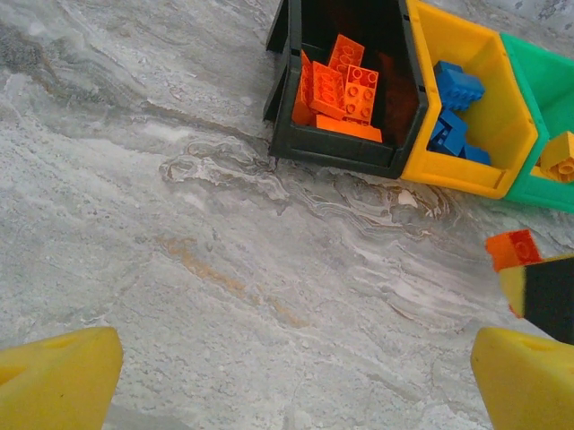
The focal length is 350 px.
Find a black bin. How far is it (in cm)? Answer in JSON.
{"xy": [308, 26], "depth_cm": 36.2}
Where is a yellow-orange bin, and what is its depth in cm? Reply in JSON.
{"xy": [499, 120], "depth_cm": 35.2}
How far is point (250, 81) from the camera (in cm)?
33.7
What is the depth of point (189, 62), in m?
0.322
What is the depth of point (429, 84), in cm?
29.3
